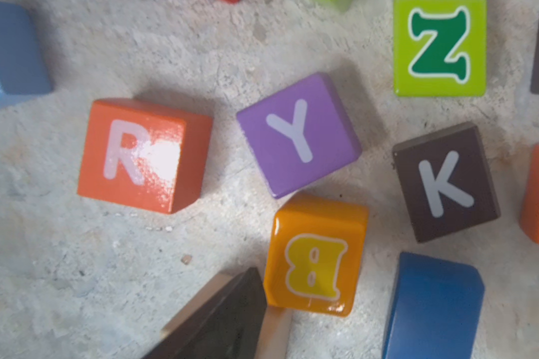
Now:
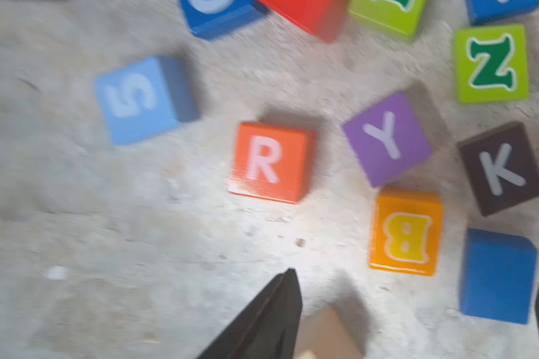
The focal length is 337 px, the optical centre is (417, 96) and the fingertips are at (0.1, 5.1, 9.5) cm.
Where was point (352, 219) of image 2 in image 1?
[255, 232]
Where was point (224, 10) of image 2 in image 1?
out of view
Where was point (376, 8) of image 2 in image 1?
out of view
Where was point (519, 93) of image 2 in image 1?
[473, 87]
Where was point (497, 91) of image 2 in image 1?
[444, 82]
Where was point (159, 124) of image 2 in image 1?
out of view
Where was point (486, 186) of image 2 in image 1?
[424, 205]
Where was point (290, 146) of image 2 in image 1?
[163, 136]
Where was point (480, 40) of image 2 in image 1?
[426, 13]
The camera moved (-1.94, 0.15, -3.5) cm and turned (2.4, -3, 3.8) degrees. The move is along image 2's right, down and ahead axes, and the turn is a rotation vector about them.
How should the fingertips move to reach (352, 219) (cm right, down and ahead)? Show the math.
Same point in image 1: (255, 232)
Lens distortion: small
Corrected for the turn = (255, 232) rotated by (-2.4, 3, -3.8) degrees = (283, 255)
Disparity in x = 283 − 352 = -69 px
Pixels from centre = 283 − 417 = -134 px
Depth = (focal length × move right − pixels from centre × move ahead) / disparity = (337 × (-1.94) − (-134) × (-3.5)) / (-69) = (-653.78 − 469) / (-69) = -1122.78 / (-69) = 16.3 cm
Right of the camera ≈ -3.1 cm
Down from the camera ≈ 5.5 cm
Offset = (right, down, depth) − fingertips = (-3.1, 5.5, 16.3) − (0.1, 5.1, 9.5) = (-3.2, 0.4, 6.8) cm
Between the fingers? no
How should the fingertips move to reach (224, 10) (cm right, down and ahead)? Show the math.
Same point in image 1: out of view, so can't triangulate
Depth ≈ 14.5 cm
Right of the camera ≈ -8.3 cm
Down from the camera ≈ -3.5 cm
Offset = (right, down, depth) − fingertips = (-8.3, -3.5, 14.5) − (0.1, 5.1, 9.5) = (-8.4, -8.6, 5.0) cm
Between the fingers? no
